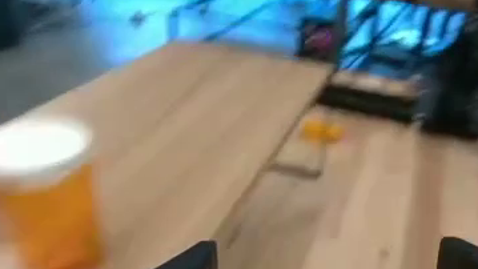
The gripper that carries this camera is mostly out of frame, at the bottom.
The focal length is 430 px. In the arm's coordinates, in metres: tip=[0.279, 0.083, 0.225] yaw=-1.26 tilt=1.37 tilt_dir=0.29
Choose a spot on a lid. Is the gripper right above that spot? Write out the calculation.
Lid: at (31, 152)
Spot straight below the gripper: below the picture
Offset right in the picture ≈ -0.116 m
Offset up in the picture ≈ 0.074 m
Picture right, in the arm's axes = (cos(yaw), sin(yaw)) = (cos(-1.26), sin(-1.26)) = (0.306, -0.952)
Picture up, in the arm's axes = (-sin(yaw), cos(yaw)) = (0.952, 0.306)
Move = offset right * picture right + offset up * picture up = -0.116 * (0.306, -0.952) + 0.074 * (0.952, 0.306) = (0.035, 0.133) m
Goal = tip + move = (0.279, 0.083) + (0.035, 0.133) = (0.314, 0.216) m
Length of the move = sqrt(0.035^2 + 0.133^2) = 0.138 m
Lined up (within 0.02 m)? 0.138 >= 0.02, so no
